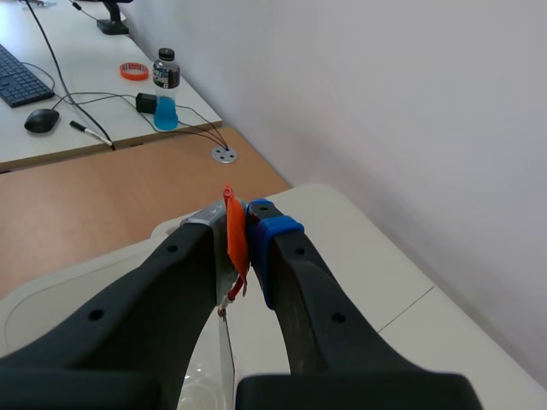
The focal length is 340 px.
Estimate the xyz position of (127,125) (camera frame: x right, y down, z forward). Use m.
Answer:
(-0.424, -0.217, 0.933)

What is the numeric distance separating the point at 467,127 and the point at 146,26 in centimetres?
128.5

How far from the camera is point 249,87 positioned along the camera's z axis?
951 millimetres

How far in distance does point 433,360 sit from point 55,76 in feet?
3.953

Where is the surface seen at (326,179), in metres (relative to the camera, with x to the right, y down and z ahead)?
(0.120, -0.059, 0.837)

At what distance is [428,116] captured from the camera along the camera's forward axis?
23.37 inches

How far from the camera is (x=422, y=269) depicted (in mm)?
705

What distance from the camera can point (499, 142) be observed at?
0.520 m

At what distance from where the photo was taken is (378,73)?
2.107 feet

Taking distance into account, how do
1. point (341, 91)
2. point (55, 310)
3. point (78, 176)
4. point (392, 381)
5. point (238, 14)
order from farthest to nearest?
1. point (238, 14)
2. point (78, 176)
3. point (341, 91)
4. point (55, 310)
5. point (392, 381)

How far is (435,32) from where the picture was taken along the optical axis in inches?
21.32

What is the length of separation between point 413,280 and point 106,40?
1.326 meters

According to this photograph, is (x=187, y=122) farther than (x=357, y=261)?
Yes

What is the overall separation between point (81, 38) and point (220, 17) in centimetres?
59.9

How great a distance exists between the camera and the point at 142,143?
0.933 m

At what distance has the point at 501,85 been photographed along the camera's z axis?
1.623ft

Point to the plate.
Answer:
(226, 350)

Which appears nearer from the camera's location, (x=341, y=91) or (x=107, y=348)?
(x=107, y=348)
